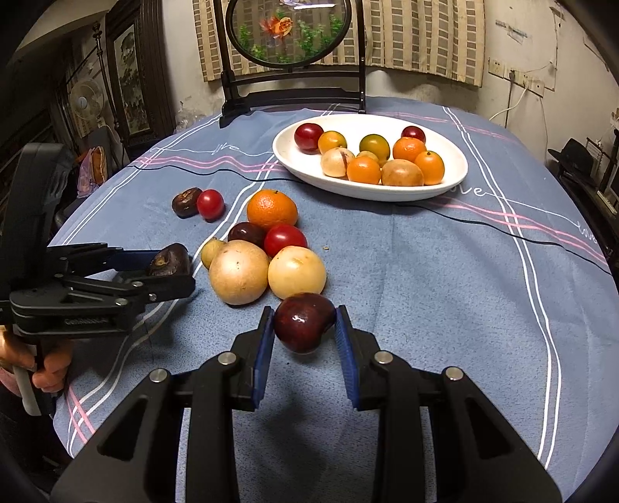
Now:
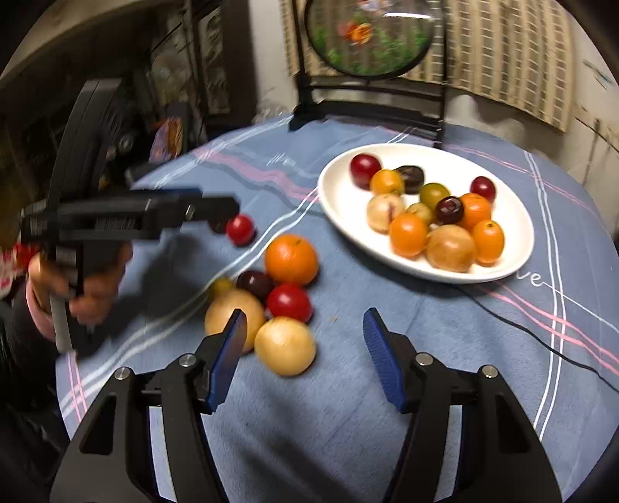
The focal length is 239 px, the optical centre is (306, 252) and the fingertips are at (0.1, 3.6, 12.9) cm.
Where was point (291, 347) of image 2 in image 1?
[308, 264]
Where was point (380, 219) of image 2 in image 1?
[337, 166]
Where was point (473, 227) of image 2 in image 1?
[415, 159]
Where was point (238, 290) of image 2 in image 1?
[235, 240]
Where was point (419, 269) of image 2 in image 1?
[384, 190]
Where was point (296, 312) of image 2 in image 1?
[296, 242]
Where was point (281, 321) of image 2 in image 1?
[289, 249]
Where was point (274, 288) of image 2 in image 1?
[267, 232]
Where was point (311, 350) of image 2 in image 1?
[323, 267]
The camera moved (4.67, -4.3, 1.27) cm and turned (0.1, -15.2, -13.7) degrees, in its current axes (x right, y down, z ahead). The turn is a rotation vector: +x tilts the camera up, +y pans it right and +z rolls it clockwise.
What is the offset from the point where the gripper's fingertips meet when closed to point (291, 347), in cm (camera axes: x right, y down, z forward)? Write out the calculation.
Match in image 1: (308, 264)
Lens distortion: small
Without the rotation = (308, 264) rotated by (-0.1, 15.2, 13.7) degrees = (369, 273)
Parallax in x = 369 - 291 = 78 px
Pixels from centre = 369 - 306 = 63 px
Depth = (focal length · move right - pixels from centre · move ahead) / parallax = (239 · 4.67 - 63 · 1.27) / 78 = (1116.13 - 80.01) / 78 = 1036.12 / 78 = 13.3 cm
Right of the camera ≈ -0.9 cm
Down from the camera ≈ 5.6 cm
From the fingertips = (right, down, depth) - fingertips = (-0.9, 5.6, 13.3) - (0.1, 3.6, 12.9) = (-1.0, 2.0, 0.4) cm
If I closed now, would that point be between the fingertips? no
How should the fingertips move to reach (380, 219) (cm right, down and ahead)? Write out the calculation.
Match in image 1: (337, 166)
Lens distortion: small
Without the rotation = (337, 166) rotated by (-0.1, 15.2, 13.7) degrees = (427, 178)
Parallax in x = 427 - 380 = 47 px
Pixels from centre = 427 - 306 = 121 px
Depth = (focal length · move right - pixels from centre · move ahead) / parallax = (239 · 4.67 - 121 · 1.27) / 47 = (1116.13 - 153.67) / 47 = 962.46 / 47 = 20.5 cm
Right of the camera ≈ 6.7 cm
Down from the camera ≈ -2.9 cm
From the fingertips = (right, down, depth) - fingertips = (6.7, -2.9, 20.5) - (0.1, 3.6, 12.9) = (6.6, -6.5, 7.6) cm
If I closed now, would that point be between the fingertips? no
